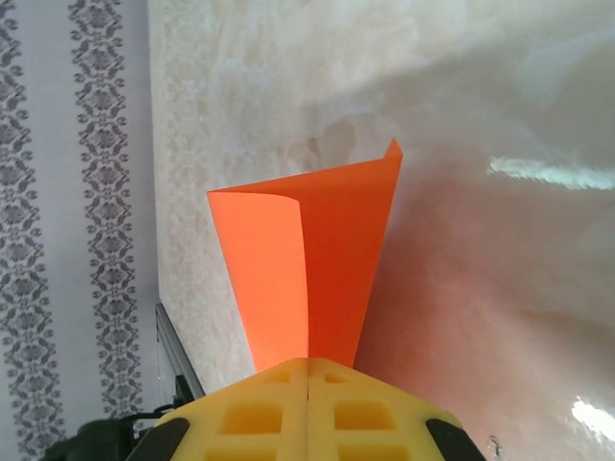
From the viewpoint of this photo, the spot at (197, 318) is 42 centimeters away.
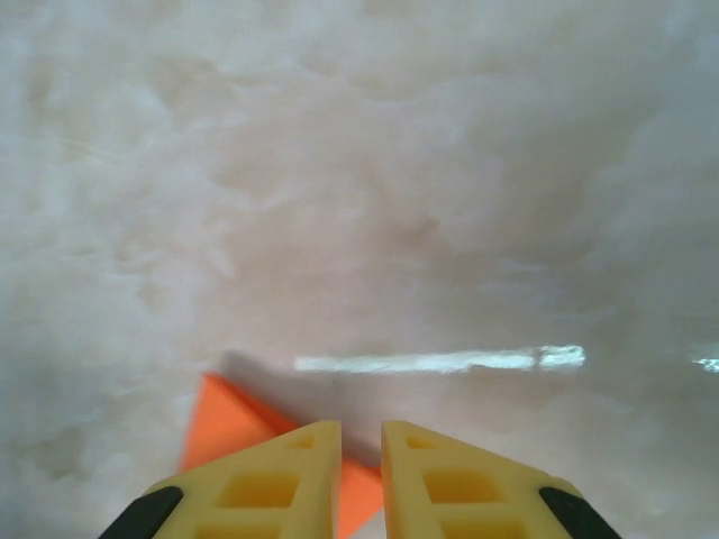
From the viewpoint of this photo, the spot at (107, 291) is 22 centimeters away.
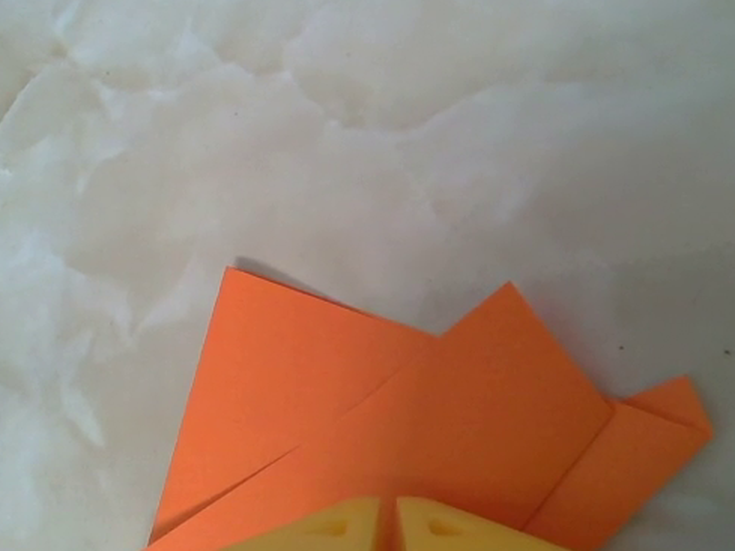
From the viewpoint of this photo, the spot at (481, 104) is 9 centimeters away.
